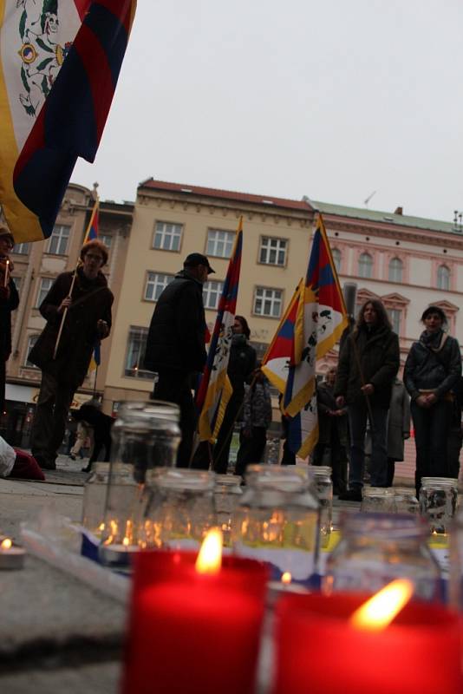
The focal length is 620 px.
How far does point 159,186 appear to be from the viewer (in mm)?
26609

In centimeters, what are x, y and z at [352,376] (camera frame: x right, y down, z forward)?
(102, 25, 517)

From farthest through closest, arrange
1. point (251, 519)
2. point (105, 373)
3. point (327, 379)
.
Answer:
point (105, 373) > point (327, 379) > point (251, 519)

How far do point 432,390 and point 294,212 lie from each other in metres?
22.2

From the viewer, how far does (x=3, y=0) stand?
3086mm

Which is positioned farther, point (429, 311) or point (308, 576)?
point (429, 311)

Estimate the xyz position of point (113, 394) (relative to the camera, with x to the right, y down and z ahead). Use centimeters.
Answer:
(-450, 180, 2341)

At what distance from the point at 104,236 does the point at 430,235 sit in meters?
14.2

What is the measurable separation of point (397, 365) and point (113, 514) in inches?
167

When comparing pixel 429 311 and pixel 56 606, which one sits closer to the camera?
pixel 56 606

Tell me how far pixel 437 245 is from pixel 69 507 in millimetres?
27569

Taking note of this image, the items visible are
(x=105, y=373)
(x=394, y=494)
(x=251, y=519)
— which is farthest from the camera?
(x=105, y=373)

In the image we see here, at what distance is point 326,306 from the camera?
581 cm

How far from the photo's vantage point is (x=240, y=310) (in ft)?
83.2

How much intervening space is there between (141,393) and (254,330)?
525 centimetres

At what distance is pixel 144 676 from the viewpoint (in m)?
0.44

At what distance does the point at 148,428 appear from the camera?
1271 millimetres

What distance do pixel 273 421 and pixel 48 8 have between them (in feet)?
69.1

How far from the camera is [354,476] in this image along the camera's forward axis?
481 cm

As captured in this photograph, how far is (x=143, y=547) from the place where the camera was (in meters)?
1.07

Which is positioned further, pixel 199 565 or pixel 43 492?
pixel 43 492

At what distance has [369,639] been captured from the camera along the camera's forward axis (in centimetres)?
38

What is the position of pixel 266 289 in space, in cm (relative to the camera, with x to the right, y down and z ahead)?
(147, -241, 2580)
